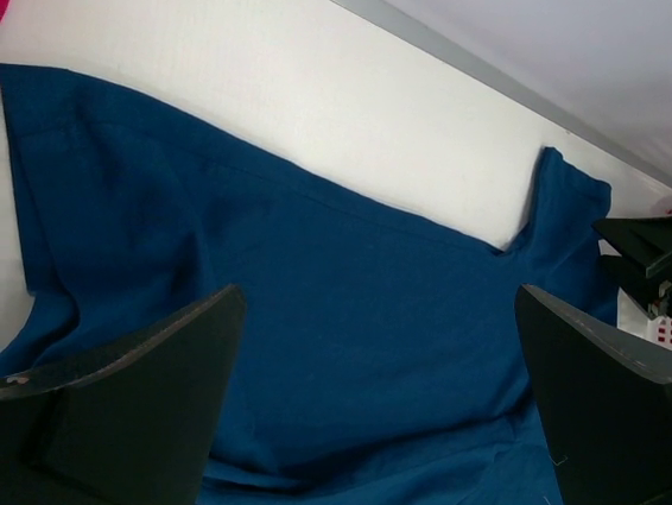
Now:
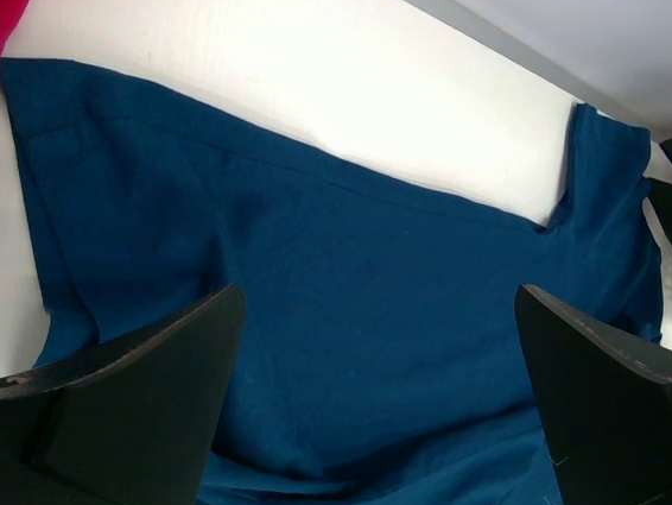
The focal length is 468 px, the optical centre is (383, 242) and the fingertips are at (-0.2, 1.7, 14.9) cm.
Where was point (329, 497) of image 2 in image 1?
[281, 491]
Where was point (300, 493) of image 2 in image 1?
[253, 485]
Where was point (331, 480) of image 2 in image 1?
[285, 476]
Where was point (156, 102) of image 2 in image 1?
[142, 110]
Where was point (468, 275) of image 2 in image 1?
[427, 291]
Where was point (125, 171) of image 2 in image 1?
[111, 171]
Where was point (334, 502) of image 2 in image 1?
[286, 496]
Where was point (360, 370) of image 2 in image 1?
[319, 373]
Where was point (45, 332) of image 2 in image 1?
[28, 312]
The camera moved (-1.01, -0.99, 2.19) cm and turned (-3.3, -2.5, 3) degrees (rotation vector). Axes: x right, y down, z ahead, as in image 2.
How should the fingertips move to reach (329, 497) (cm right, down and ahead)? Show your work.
In image 1: (281, 491)
Lens distortion: small
With the camera's turn undone = (281, 491) rotated by (3.3, 2.5, -3) degrees = (317, 460)
Disparity in y = 460 - 497 = -37 px
Pixels from centre = 460 - 242 = 218 px
Depth = (focal length · move down - pixels from centre · move ahead) / disparity = (468 · (-0.99) - 218 · 2.19) / (-37) = (-463.32 - 477.42) / (-37) = -940.74 / (-37) = 25.4 cm
Right of the camera ≈ -3.0 cm
Down from the camera ≈ 14.0 cm
From the fingertips = (right, down, depth) - fingertips = (-3.0, 14.0, 25.4) - (-0.2, 1.7, 14.9) = (-2.8, 12.3, 10.5) cm
Is that point where the fingertips would close? no
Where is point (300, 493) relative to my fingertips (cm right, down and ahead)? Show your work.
In image 1: (253, 485)
Lens distortion: small
With the camera's turn undone = (253, 485) rotated by (3.3, 2.5, -3) degrees = (290, 455)
Disparity in y = 455 - 493 = -38 px
Pixels from centre = 455 - 242 = 213 px
Depth = (focal length · move down - pixels from centre · move ahead) / disparity = (468 · (-0.99) - 213 · 2.19) / (-38) = (-463.32 - 466.47) / (-38) = -929.79 / (-38) = 24.5 cm
Right of the camera = (x - centre x) · depth / focal length = (300 - 383) · 24.5 / 468 = -4.3 cm
Down from the camera = (y - centre y) · depth / focal length = (493 - 242) · 24.5 / 468 = 13.1 cm
From the fingertips = (right, down, depth) - fingertips = (-4.3, 13.1, 24.5) - (-0.2, 1.7, 14.9) = (-4.1, 11.4, 9.6) cm
Is that point where the fingertips would close? no
